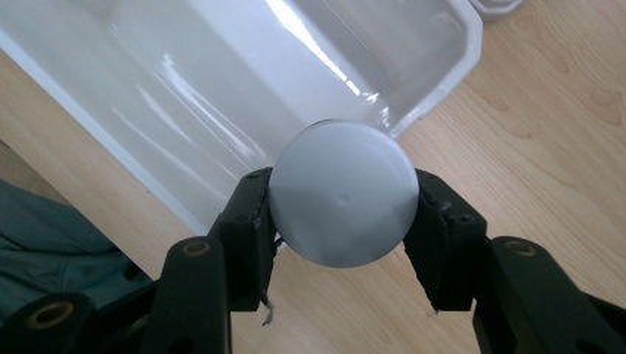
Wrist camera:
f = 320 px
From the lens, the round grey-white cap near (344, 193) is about 8.8 cm away.
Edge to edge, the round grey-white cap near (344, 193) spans 4.1 cm.
